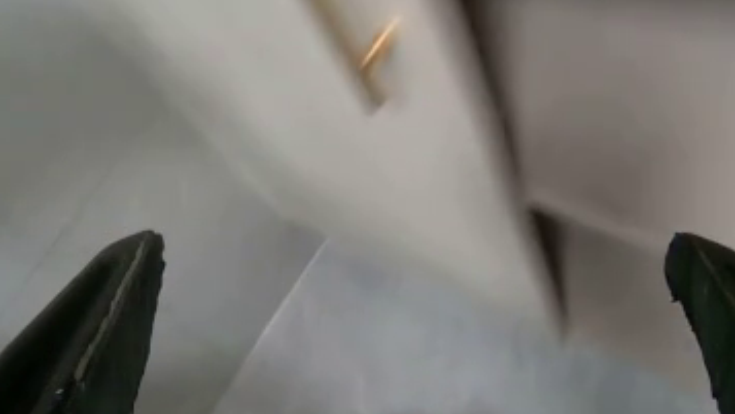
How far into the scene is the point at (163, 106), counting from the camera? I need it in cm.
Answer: I'd estimate 74.5 cm.
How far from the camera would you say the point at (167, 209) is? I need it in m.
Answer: The camera is 0.802 m from the point at (167, 209).
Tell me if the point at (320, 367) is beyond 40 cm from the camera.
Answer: Yes
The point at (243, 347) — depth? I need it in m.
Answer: Maybe 0.984 m.
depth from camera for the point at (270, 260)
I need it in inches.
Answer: 37.9 in, roughly.
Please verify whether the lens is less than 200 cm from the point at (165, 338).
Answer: Yes
